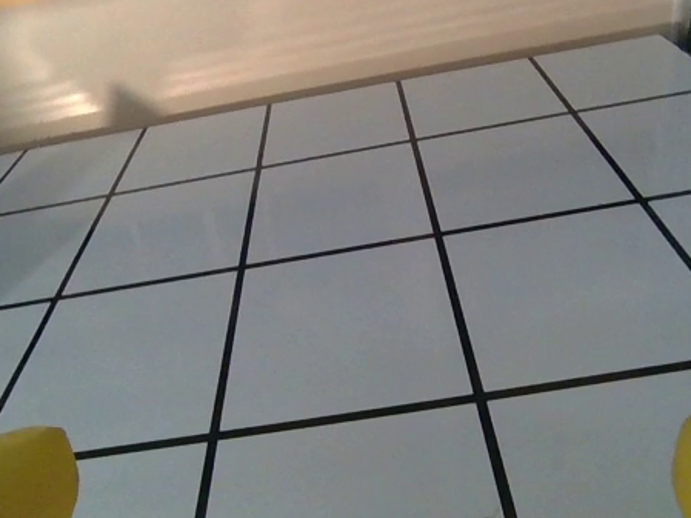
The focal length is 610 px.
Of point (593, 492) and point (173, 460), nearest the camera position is point (593, 492).
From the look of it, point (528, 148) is 350 mm from the camera.
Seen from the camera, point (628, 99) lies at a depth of 374 mm.
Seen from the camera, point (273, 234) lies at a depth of 329 mm.
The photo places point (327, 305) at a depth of 277 mm.
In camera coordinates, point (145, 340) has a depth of 281 mm.
